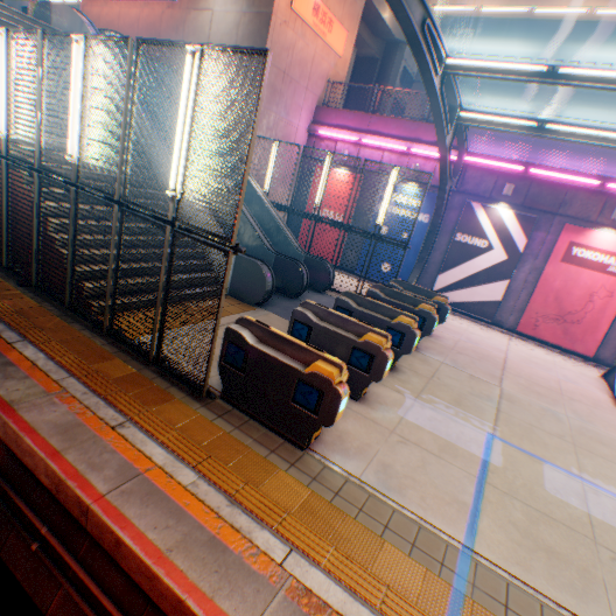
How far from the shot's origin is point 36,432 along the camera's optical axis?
4.49 meters

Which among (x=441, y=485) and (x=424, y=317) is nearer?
(x=441, y=485)

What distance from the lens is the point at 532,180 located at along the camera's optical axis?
14.1 meters

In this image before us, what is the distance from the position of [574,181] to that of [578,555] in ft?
39.9

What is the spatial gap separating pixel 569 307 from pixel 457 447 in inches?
417

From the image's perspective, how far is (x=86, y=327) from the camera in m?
7.16

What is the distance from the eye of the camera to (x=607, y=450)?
7.79 meters

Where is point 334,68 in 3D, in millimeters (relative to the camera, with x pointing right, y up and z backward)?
(1269, 11530, -18096)

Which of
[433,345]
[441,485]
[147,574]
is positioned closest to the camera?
[147,574]

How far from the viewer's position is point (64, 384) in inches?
214

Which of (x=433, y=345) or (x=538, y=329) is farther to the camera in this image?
(x=538, y=329)

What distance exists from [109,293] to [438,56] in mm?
8742

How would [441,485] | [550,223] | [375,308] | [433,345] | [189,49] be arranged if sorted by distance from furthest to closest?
[550,223] → [433,345] → [375,308] → [441,485] → [189,49]

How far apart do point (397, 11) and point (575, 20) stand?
18.1 meters

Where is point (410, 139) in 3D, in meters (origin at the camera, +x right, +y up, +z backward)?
(4.36, 7.19, -16.06)

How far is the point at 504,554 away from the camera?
4520 millimetres

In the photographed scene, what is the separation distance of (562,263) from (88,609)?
1612 cm

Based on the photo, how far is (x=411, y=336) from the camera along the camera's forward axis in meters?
8.40

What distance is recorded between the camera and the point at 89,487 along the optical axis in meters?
3.98

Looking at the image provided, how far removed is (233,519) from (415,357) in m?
7.14

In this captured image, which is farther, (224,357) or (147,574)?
(224,357)

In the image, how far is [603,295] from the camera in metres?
13.4

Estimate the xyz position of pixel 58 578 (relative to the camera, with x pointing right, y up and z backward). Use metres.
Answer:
(-2.66, -2.89, -3.93)
